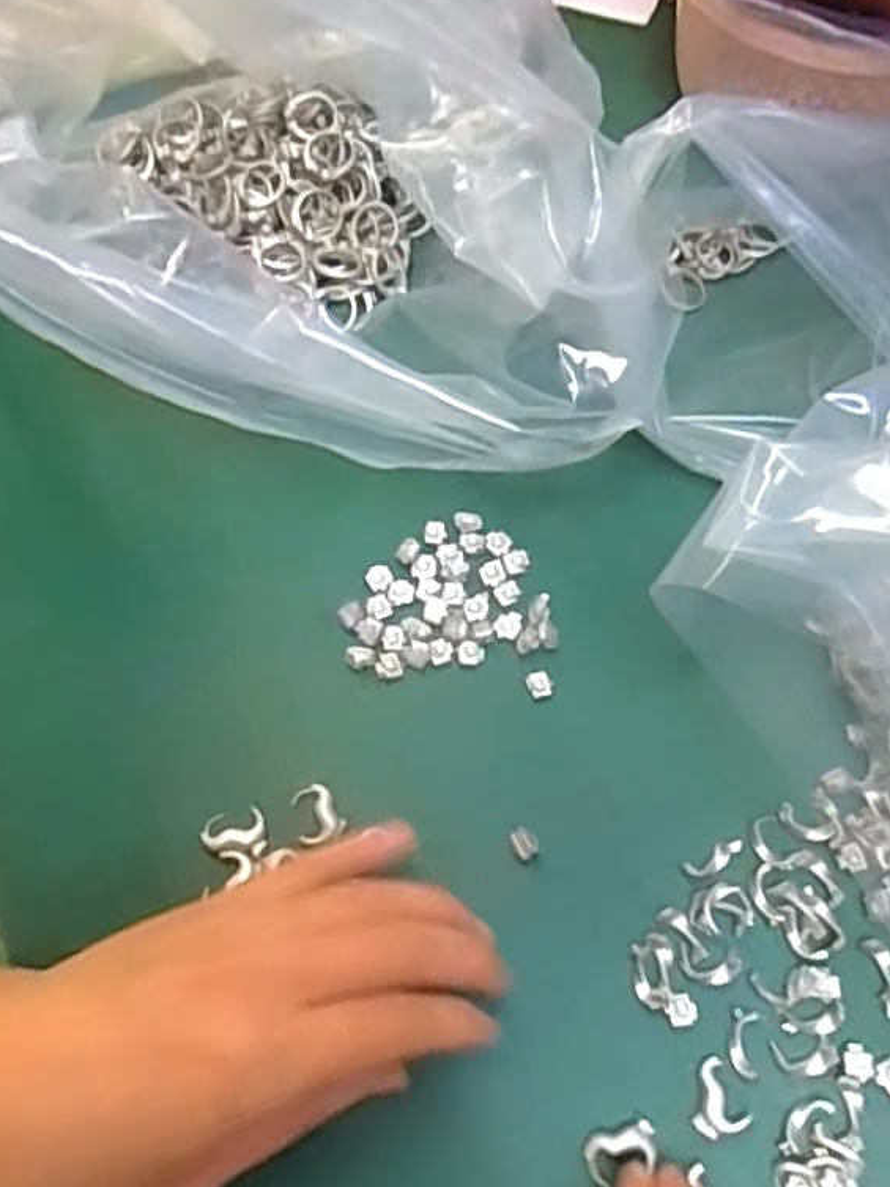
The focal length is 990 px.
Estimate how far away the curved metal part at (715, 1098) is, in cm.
29.0
